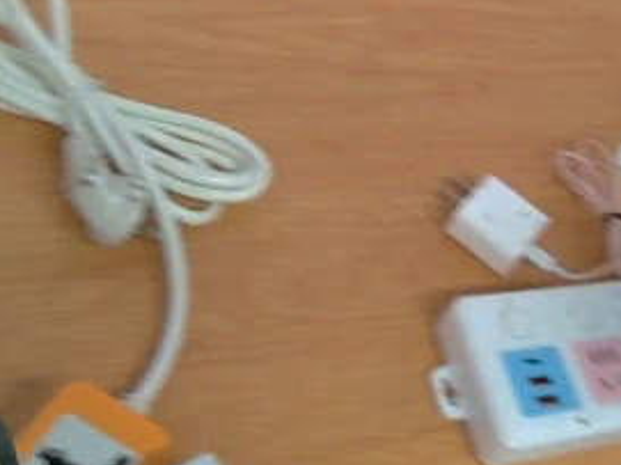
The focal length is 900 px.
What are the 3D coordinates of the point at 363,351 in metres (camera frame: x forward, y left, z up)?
(0.444, -0.027, -0.057)

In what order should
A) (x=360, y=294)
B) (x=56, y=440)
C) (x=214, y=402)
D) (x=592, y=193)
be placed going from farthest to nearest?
1. (x=592, y=193)
2. (x=360, y=294)
3. (x=214, y=402)
4. (x=56, y=440)

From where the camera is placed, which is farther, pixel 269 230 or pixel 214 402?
pixel 269 230

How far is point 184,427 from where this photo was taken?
15.77 inches

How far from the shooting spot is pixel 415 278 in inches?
18.77

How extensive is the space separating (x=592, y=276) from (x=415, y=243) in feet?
0.342

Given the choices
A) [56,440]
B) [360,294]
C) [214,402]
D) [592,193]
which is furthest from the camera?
[592,193]

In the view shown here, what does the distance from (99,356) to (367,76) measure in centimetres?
24.4

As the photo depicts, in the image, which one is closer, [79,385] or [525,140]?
[79,385]

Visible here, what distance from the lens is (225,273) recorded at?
448mm

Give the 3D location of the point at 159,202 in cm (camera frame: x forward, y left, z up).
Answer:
(43.3, 6.9, 1.5)

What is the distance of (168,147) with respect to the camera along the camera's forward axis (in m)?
0.464

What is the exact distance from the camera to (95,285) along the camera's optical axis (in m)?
0.426

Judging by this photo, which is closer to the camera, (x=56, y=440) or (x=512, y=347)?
(x=56, y=440)

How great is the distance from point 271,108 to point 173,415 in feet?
0.627

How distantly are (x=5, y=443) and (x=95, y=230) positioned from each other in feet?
1.070

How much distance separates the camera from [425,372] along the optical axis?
447 mm

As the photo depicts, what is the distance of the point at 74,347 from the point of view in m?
0.408

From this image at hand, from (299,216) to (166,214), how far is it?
0.252 feet

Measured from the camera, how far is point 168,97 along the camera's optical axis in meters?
0.500

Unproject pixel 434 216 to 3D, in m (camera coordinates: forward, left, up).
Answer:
(0.504, -0.071, 0.009)

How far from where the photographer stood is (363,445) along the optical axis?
0.416m

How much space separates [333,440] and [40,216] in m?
0.171
